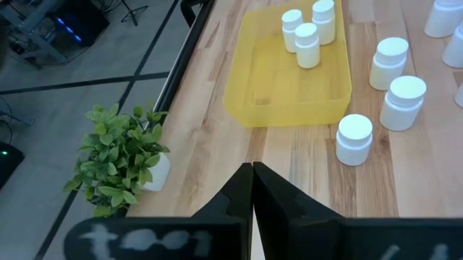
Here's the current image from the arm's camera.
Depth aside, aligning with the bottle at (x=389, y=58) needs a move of 19.9 cm to the right and 4.3 cm up.
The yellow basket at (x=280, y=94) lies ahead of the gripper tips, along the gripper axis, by 32.8 cm.
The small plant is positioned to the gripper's left.
